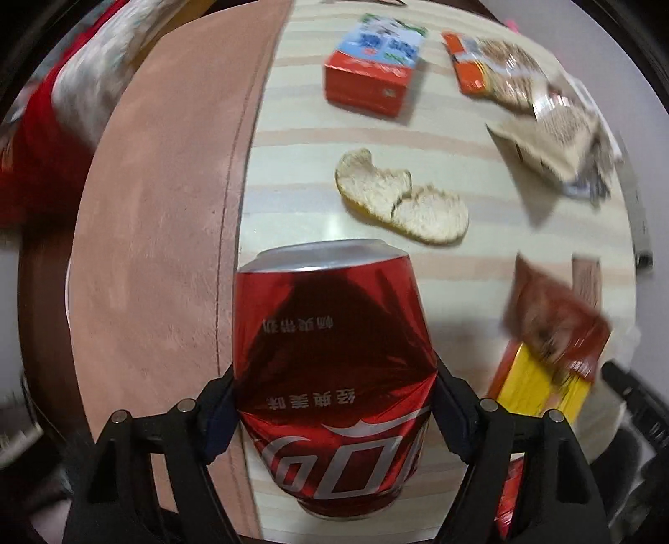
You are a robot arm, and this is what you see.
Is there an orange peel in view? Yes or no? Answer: Yes.
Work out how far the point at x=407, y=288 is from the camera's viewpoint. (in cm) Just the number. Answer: 8.2
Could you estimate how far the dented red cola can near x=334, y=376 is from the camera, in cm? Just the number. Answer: 7.7
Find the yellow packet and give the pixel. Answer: x=539, y=384
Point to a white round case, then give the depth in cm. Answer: Not in view.
